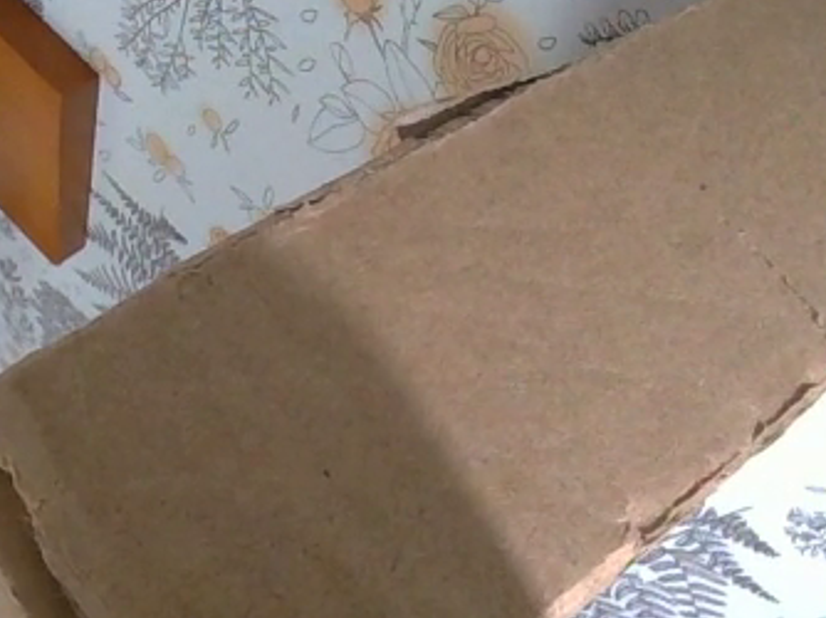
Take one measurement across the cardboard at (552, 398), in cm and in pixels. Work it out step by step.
Actual size ≈ 5.0 cm
Endpoints: (411, 148), (639, 550)
Apparent size = sqrt((639 - 411)^2 + (550 - 148)^2) = 462 px
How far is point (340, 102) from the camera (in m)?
0.27
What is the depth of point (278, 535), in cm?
9.0
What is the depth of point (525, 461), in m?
0.10
